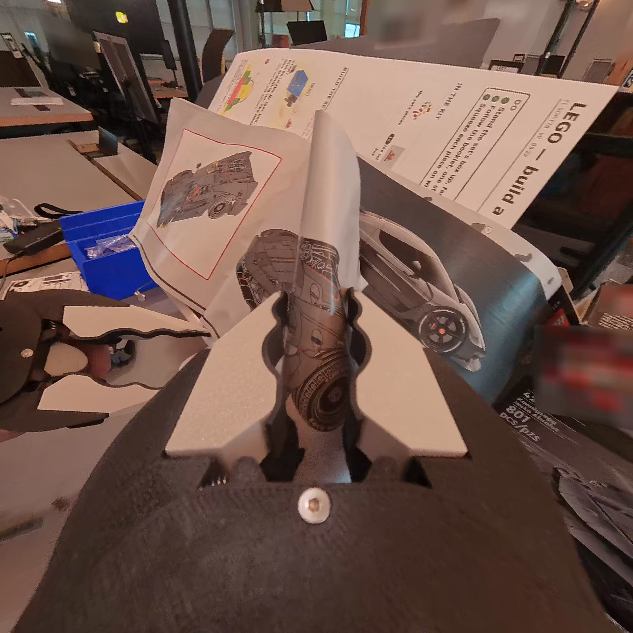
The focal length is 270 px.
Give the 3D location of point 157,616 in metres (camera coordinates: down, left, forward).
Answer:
(0.042, 0.022, 0.037)

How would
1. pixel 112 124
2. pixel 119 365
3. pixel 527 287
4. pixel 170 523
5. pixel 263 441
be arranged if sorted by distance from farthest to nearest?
pixel 112 124
pixel 119 365
pixel 527 287
pixel 263 441
pixel 170 523

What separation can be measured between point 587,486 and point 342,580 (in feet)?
0.970

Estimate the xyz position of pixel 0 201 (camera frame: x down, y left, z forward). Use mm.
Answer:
(-294, 813, 704)

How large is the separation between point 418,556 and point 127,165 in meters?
1.377

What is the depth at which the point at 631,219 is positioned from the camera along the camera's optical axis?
716mm

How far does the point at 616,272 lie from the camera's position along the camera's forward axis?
1.989m

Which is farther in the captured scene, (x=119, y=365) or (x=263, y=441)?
(x=119, y=365)

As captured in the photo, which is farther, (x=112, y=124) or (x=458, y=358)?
(x=112, y=124)

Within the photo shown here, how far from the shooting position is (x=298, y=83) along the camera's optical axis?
0.287 m

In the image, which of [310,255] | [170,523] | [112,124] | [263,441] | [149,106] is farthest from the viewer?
[112,124]

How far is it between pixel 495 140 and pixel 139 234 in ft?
1.370

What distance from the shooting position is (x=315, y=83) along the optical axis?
275 millimetres

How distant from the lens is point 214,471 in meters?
0.060

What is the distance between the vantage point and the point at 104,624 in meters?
0.037

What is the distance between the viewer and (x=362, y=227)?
19.1 centimetres

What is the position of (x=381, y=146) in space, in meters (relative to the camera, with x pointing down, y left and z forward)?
(-0.139, -0.054, 0.224)

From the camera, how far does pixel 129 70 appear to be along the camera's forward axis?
4.074 feet

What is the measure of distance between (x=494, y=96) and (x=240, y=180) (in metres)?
0.213

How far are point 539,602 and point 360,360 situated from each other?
0.073 metres

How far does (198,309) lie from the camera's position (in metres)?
0.270

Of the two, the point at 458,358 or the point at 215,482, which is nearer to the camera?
the point at 215,482

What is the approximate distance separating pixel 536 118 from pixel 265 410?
0.240 meters
